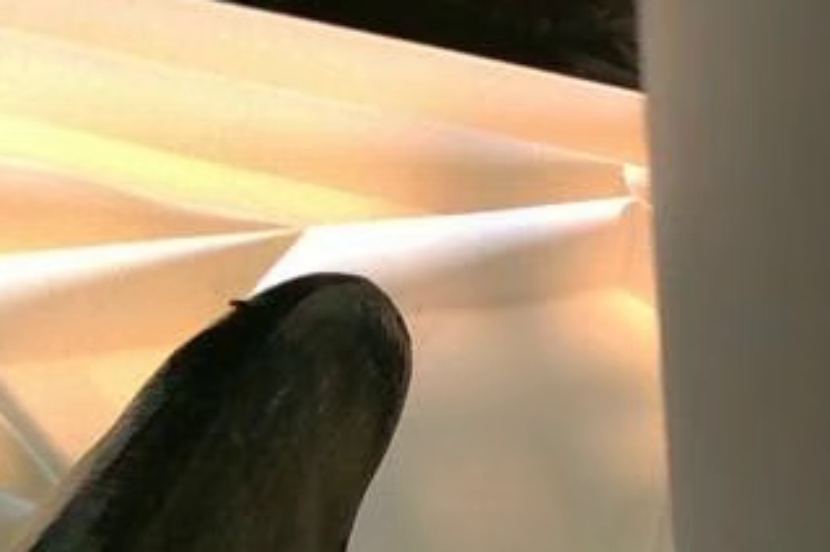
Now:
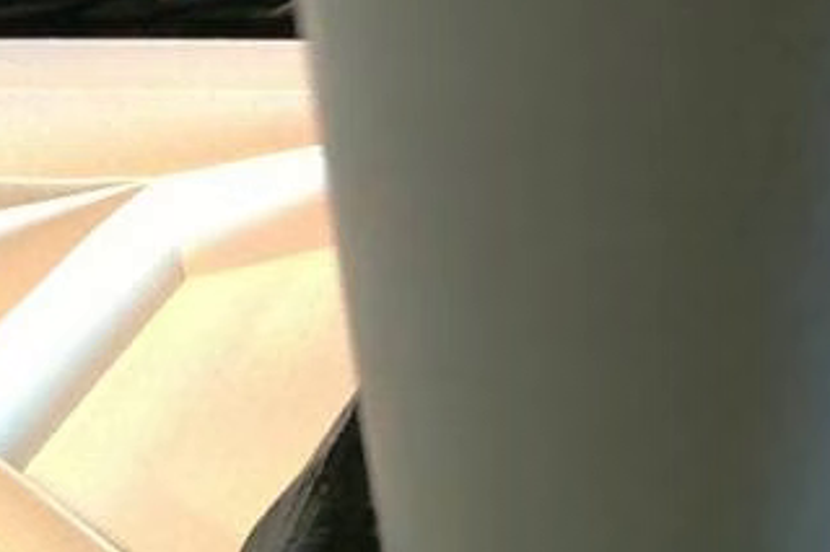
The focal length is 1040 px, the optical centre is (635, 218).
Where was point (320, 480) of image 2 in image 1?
on the gripper
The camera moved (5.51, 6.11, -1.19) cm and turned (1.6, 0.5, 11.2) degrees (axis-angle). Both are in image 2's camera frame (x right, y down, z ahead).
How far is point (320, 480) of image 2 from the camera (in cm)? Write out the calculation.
In image 1: it moves with the camera, so can't triangulate
Estimated depth: about 7.3 cm
